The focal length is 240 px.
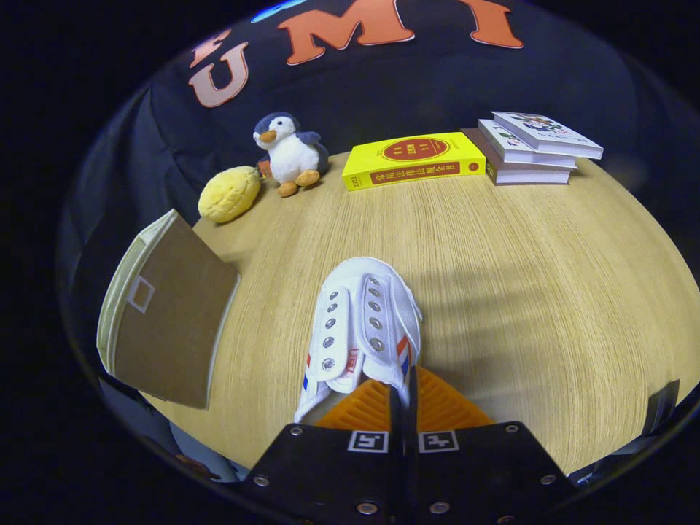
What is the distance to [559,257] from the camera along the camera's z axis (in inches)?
8.23

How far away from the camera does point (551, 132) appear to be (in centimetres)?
25.5

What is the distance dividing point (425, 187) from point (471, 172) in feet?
0.314

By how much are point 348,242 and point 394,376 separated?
0.250m

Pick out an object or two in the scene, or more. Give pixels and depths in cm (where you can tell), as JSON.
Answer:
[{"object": "matt wood-grain table", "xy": [549, 277], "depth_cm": 20.0}, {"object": "white canvas shoe", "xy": [359, 321], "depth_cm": 14.4}, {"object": "glossy yellow book", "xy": [414, 160], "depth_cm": 38.0}, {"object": "fuzzy plush penguin", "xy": [290, 153], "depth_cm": 45.8}, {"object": "matt brown storage box", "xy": [166, 313]}]

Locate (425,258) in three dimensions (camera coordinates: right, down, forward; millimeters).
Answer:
(90, -6, 279)

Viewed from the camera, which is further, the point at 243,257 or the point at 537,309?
the point at 243,257

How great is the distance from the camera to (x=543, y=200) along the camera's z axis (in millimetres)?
276

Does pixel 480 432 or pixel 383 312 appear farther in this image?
pixel 383 312

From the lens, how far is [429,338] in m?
0.211

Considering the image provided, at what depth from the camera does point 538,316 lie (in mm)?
180

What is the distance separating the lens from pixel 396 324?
0.154 meters

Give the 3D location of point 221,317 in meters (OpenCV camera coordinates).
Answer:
(-0.200, 0.090, 0.318)

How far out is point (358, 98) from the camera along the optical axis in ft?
1.693

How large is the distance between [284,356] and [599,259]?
1.388 ft

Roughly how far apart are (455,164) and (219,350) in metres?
0.507

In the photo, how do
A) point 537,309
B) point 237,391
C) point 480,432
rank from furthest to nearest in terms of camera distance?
point 237,391 > point 537,309 > point 480,432

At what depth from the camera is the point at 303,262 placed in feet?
1.140
